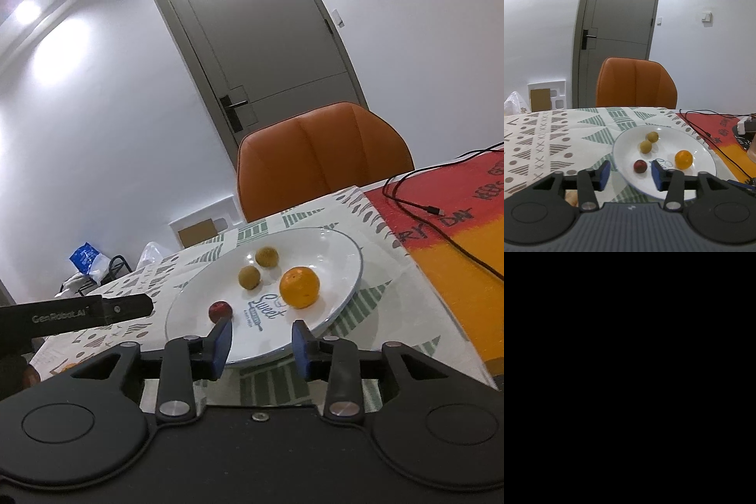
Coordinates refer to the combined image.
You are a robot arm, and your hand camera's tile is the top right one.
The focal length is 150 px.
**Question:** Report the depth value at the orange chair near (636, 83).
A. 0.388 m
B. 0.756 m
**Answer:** B.

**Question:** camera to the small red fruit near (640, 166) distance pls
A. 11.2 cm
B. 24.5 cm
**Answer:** B.

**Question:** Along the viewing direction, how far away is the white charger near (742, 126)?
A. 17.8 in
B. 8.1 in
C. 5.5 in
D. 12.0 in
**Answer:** A.

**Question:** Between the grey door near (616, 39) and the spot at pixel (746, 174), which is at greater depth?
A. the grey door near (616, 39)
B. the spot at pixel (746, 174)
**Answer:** A.

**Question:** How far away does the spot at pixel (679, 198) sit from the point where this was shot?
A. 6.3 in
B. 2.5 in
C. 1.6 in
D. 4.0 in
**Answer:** B.

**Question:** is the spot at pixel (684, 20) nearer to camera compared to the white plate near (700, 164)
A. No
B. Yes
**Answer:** A.

